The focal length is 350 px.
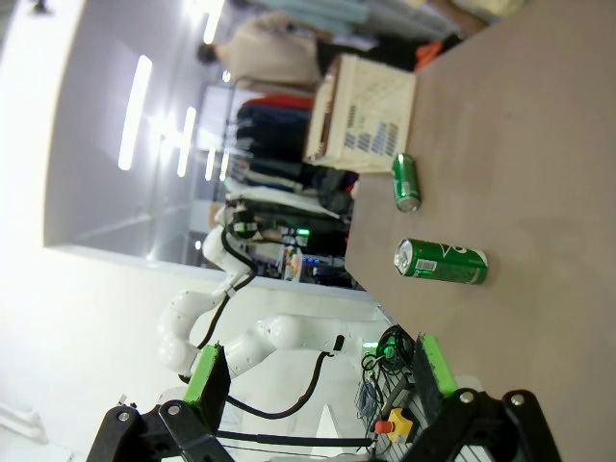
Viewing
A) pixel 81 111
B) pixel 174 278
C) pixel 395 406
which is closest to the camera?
pixel 395 406

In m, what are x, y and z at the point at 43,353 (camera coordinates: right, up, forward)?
(-1.703, -0.728, 1.662)

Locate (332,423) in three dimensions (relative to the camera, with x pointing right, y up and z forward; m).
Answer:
(0.066, -0.610, 1.049)

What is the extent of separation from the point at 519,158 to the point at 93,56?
9.338 ft

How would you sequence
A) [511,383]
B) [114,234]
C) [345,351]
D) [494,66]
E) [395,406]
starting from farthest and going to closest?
[114,234], [345,351], [395,406], [494,66], [511,383]

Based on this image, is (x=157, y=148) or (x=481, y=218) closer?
(x=481, y=218)

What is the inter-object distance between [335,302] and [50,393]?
1.981m

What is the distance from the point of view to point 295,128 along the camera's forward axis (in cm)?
197.5

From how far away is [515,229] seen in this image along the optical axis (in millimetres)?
406

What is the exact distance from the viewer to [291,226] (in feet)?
6.639

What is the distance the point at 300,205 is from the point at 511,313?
5.439 ft

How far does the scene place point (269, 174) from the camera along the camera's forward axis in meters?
2.082

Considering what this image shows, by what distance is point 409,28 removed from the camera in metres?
1.790

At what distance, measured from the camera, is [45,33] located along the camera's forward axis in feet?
4.648

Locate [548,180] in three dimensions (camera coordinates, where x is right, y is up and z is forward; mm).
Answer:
(284, 70, 352)

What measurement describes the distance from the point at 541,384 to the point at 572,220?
0.601 ft

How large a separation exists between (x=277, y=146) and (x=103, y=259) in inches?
48.06

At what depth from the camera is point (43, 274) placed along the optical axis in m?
1.653

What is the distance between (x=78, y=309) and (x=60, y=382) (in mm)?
563

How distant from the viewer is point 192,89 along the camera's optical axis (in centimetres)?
400.3

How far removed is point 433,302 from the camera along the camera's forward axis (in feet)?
1.923

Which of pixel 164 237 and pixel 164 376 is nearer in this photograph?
pixel 164 376

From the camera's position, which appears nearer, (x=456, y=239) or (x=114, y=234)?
(x=456, y=239)
